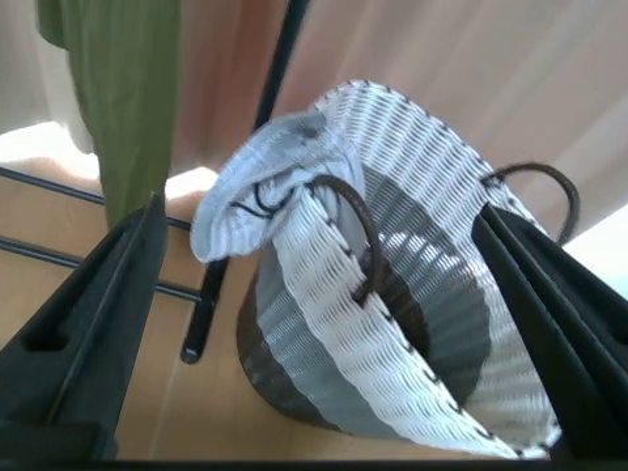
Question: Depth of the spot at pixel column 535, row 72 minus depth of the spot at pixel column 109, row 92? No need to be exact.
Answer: The gap is 39 cm.

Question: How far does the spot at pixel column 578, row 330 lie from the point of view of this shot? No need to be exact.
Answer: Looks like 9 cm.

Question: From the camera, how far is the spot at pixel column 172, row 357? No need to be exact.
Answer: The spot at pixel column 172, row 357 sits about 75 cm away.

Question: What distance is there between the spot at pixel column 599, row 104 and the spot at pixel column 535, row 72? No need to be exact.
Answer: Just about 13 cm.

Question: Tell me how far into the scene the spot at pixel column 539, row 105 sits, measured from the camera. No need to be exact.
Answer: I'd say 81 cm.

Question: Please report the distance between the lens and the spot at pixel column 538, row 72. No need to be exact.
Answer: Looks like 77 cm.

